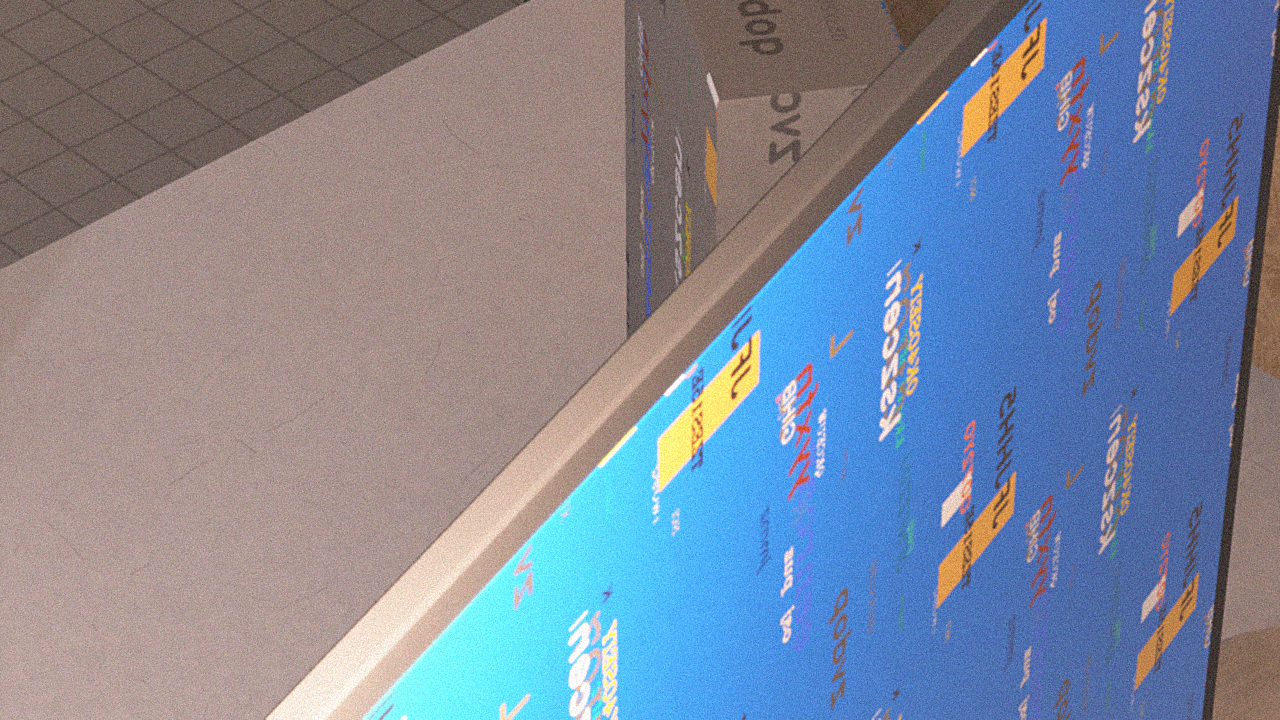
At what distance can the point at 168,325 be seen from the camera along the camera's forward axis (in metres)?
1.48

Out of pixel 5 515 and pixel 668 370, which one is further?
pixel 5 515

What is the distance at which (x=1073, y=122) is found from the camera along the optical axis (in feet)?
2.78

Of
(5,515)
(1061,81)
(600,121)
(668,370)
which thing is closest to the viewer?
(668,370)

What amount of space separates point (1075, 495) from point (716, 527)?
19.5cm

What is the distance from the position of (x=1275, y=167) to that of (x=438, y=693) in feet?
2.58

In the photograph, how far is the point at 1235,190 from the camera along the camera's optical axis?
95.9 centimetres

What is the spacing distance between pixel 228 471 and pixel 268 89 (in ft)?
5.83

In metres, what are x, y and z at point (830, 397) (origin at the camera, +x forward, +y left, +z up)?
(0.778, -0.035, -0.007)

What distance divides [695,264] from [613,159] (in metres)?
0.28

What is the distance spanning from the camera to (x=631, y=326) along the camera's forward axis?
1.44 metres

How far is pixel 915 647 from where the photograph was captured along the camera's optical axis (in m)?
0.86

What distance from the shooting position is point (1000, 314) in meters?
0.84

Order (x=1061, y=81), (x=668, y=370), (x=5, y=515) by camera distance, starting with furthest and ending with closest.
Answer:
1. (x=5, y=515)
2. (x=1061, y=81)
3. (x=668, y=370)

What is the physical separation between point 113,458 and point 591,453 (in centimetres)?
74.9

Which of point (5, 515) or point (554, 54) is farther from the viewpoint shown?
point (554, 54)

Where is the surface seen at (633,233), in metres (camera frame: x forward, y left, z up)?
(1.408, 0.002, 0.042)

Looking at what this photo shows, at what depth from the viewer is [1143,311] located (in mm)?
927

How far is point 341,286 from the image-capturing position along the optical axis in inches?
58.92

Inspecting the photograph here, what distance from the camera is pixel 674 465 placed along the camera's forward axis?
2.373 ft

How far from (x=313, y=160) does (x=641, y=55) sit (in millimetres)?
245

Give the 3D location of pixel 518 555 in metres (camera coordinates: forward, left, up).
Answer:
(0.679, 0.020, -0.031)

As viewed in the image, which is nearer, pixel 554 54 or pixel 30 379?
pixel 30 379
